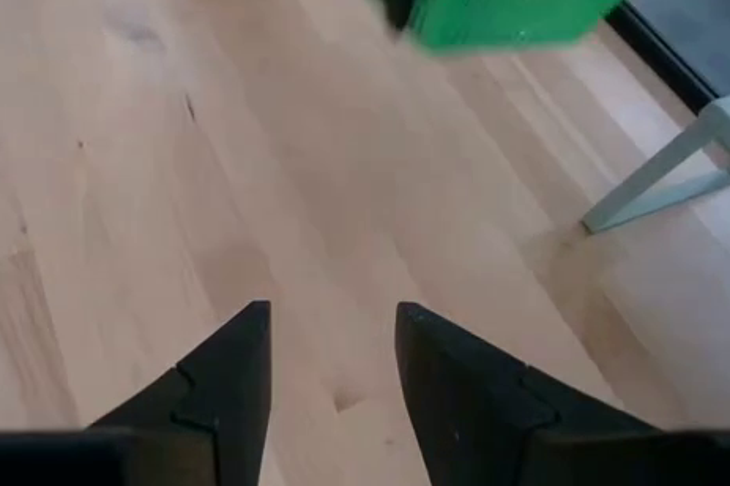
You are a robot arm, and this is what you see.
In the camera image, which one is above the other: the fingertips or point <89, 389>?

The fingertips.

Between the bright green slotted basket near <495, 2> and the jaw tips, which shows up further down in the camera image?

The jaw tips.

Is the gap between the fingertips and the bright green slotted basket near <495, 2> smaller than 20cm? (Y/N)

N.

